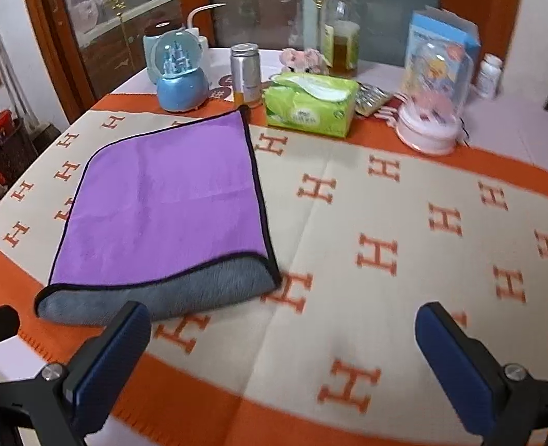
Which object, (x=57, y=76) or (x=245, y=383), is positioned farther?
(x=57, y=76)

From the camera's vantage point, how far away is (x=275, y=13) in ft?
2.384

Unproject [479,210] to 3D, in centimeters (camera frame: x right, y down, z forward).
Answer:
(28.7, -1.5, 37.4)

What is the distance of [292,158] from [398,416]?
36.1cm

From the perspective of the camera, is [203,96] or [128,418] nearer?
[128,418]

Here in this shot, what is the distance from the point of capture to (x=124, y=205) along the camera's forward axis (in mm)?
409

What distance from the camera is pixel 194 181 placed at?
0.431 meters

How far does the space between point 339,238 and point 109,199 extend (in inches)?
12.90

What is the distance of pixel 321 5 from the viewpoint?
0.661m

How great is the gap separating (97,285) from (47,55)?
1.293 meters

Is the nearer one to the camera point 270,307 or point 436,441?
point 436,441

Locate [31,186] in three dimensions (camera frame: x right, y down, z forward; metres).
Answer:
(-0.460, -0.064, 0.466)

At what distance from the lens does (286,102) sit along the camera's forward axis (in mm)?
465

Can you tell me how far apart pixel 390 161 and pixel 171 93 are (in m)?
0.402

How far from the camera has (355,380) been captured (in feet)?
0.852

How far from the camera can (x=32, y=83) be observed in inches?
45.07

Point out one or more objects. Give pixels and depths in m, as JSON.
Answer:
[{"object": "metal can", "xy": [246, 73], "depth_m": 0.505}, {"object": "pink domed box", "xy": [432, 114], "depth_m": 0.433}, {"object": "bottle", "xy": [341, 37], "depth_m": 0.553}, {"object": "blue carton", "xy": [428, 24], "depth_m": 0.444}, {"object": "green tissue pack", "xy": [313, 104], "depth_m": 0.449}, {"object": "blue snow globe", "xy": [181, 78], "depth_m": 0.513}]

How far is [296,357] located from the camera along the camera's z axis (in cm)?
27.9
